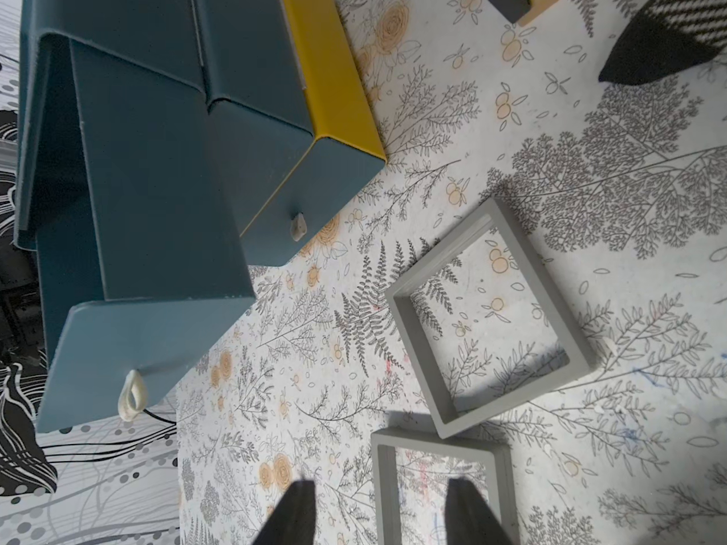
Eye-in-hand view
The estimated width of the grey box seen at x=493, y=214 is 0.110 m.
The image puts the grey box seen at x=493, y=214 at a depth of 0.237 m.
